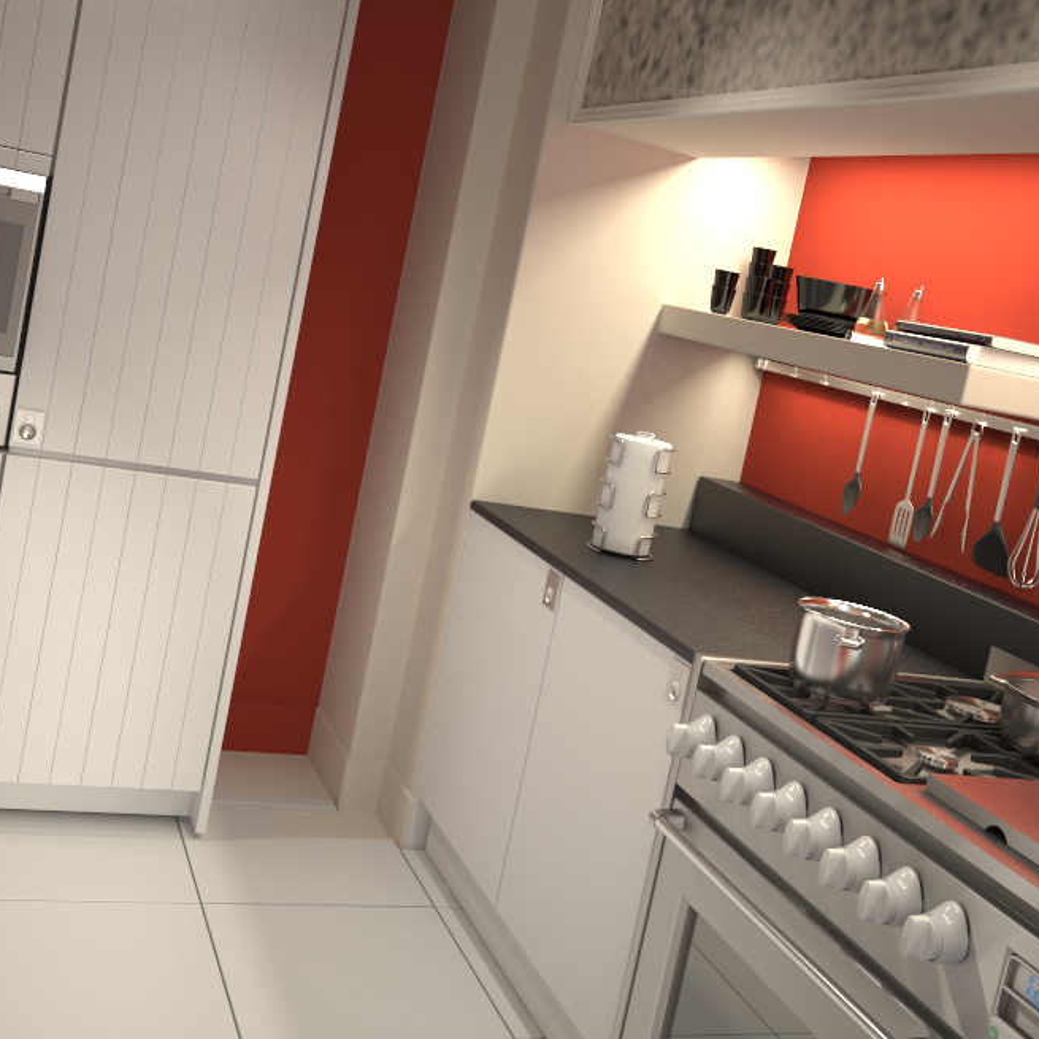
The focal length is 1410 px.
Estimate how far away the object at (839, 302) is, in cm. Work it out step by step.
Edge pixels: (797, 296), (882, 302)
True size ≈ 21.5 cm
Size in the image = √((882 − 797)² + (302 − 296)²) = 85 px
Depth = focal length × true size ÷ size in the image = 1410 × 21.5 ÷ 85 = 356.6 cm
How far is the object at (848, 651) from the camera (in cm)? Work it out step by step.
Edge pixels: (796, 635), (898, 666)
True size ≈ 19.2 cm
Size in the image = √((898 − 796)² + (666 − 635)²) = 107 px
Depth = focal length × true size ÷ size in the image = 1410 × 19.2 ÷ 107 = 253.0 cm
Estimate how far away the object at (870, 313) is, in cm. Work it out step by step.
Edge pixels: (881, 281), (862, 334)
True size ≈ 13.1 cm
Size in the image = √((881 − 862)² + (334 − 281)²) = 56 px
Depth = focal length × true size ÷ size in the image = 1410 × 13.1 ÷ 56 = 329.8 cm
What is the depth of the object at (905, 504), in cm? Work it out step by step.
Edge pixels: (930, 407), (895, 546)
True size ≈ 35.6 cm
Size in the image = √((930 − 895)² + (546 − 407)²) = 143 px
Depth = focal length × true size ÷ size in the image = 1410 × 35.6 ÷ 143 = 351.0 cm
